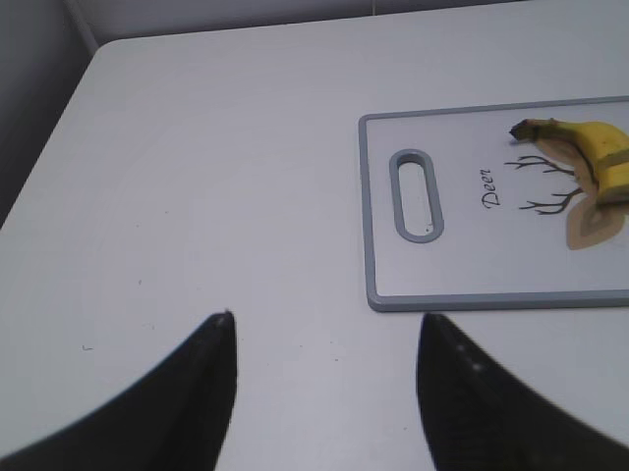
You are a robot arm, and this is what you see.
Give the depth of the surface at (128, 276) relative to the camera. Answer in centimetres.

Somewhere near 41.9cm.

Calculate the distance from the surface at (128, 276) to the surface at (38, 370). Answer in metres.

approx 0.095m

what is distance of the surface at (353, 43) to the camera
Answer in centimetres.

Roughly 61.1cm.

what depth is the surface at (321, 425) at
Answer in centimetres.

32.2cm or so.

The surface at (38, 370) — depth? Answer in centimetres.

Depth: 37.1cm.

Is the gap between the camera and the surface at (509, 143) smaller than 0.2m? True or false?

False.

